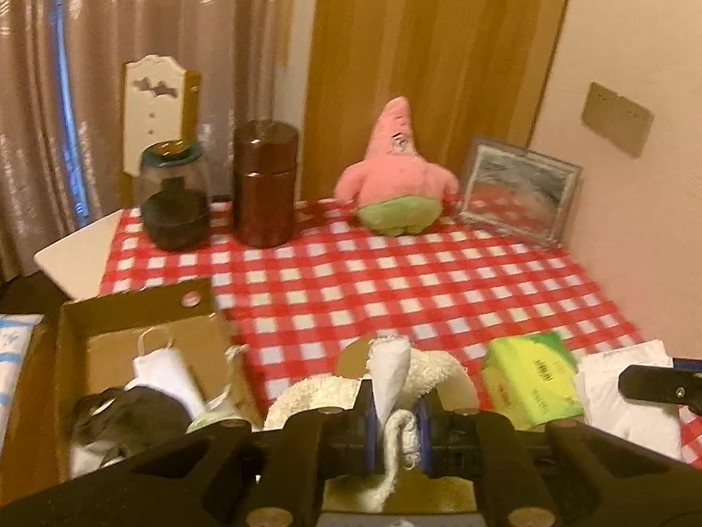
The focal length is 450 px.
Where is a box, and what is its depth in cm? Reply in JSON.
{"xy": [527, 375], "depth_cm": 47.9}
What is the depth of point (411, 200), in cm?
76.2
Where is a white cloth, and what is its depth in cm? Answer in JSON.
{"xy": [650, 426], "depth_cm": 20.6}
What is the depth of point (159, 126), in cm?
109.7
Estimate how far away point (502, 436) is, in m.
0.09
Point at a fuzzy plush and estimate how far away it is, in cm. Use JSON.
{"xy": [398, 193], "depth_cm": 75.0}
